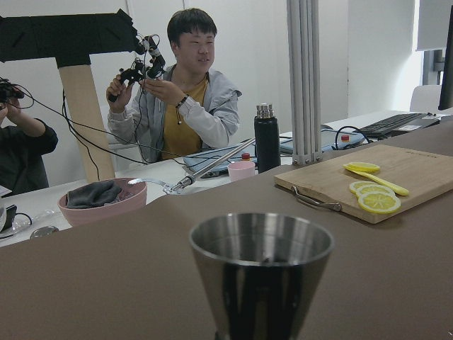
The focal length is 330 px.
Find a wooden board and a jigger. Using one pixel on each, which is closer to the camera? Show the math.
Wooden board: at (423, 173), depth ≈ 60.1 cm
Jigger: at (255, 263), depth ≈ 15.6 cm
Compare the depths: 15.6 < 60.1
Closer to the camera: jigger
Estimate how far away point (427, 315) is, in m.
0.31
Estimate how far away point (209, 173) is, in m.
1.07
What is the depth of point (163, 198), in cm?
64.2
